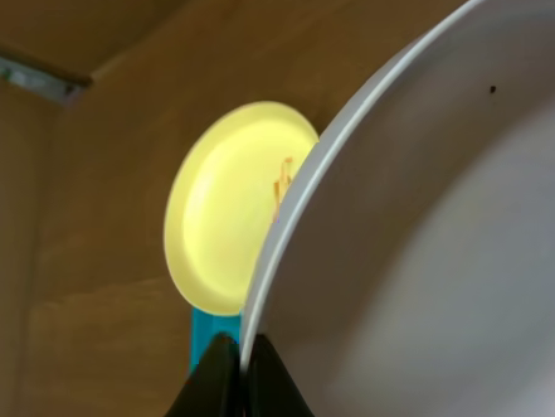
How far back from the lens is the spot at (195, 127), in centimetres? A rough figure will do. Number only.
48
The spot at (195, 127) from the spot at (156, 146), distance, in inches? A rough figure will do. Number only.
3
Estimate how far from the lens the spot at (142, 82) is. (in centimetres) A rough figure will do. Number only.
58
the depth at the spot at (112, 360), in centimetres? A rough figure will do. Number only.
47
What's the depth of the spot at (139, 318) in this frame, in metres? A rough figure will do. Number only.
0.46
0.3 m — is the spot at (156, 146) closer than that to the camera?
No.
